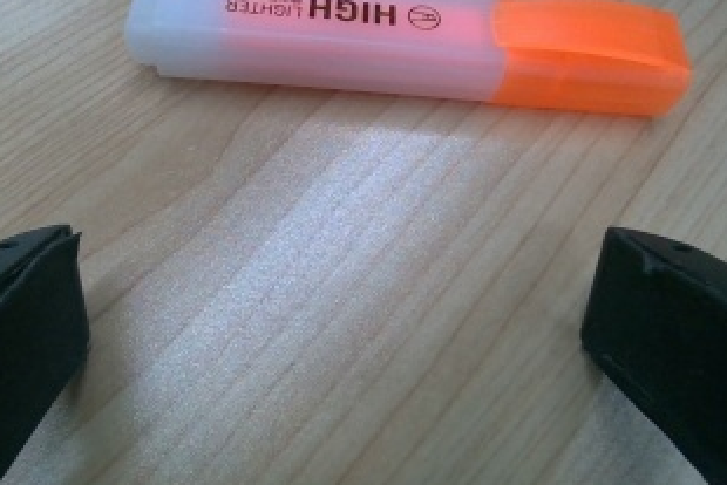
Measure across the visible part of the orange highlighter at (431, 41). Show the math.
Actual size ≈ 11.7 cm
Endpoints: (128, 16), (687, 63)
Size in the image = sqrt((687 - 128)^2 + (63 - 16)^2) = 561 px
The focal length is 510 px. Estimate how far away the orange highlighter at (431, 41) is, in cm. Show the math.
Depth = focal length * actual size / size in the image = 510 * 11.7 / 561 = 10.6 cm
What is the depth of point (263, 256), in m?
0.10
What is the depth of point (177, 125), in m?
0.11
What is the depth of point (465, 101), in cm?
11.6
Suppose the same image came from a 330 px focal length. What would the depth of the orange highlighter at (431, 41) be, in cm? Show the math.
Depth = focal length * actual size / size in the image = 330 * 11.7 / 561 = 6.9 cm
